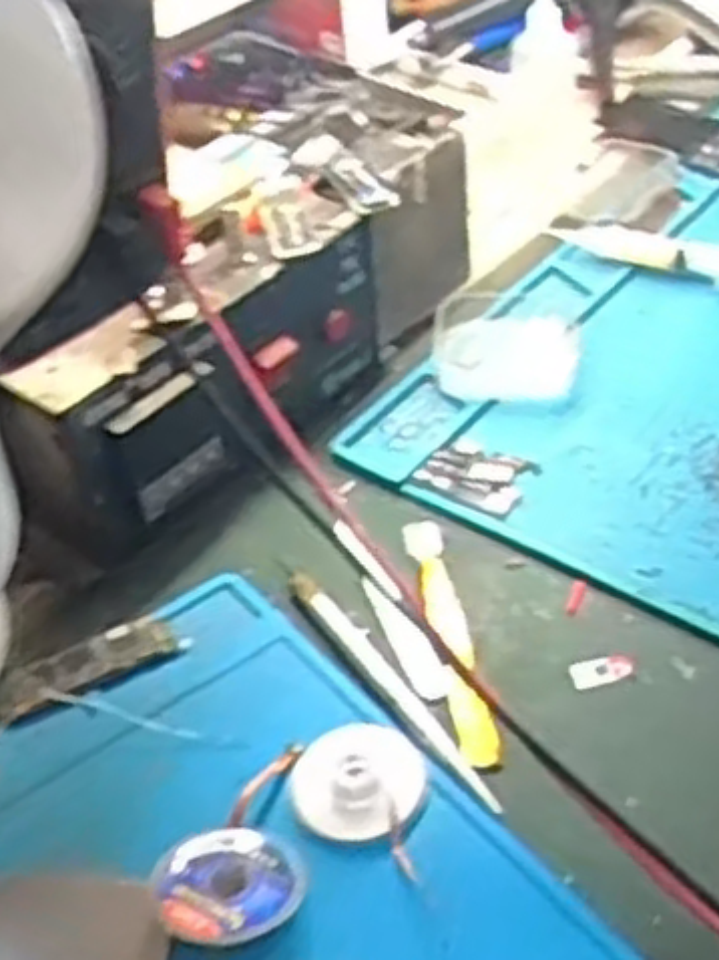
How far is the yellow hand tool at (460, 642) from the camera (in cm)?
48.4
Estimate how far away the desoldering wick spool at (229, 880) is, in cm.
40.2
